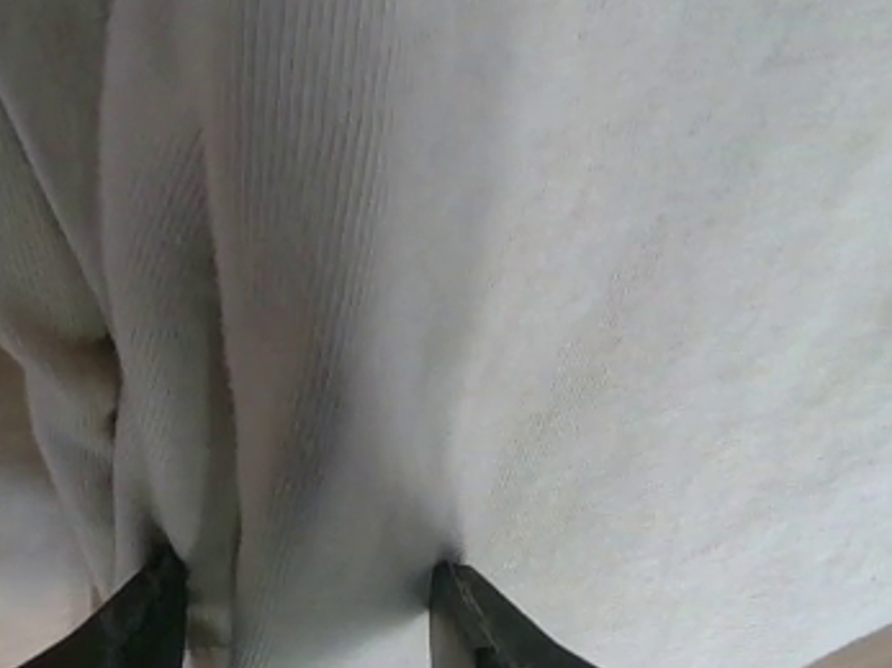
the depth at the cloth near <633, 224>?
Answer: Around 129 mm.
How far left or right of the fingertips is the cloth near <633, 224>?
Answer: Right by 42 mm.
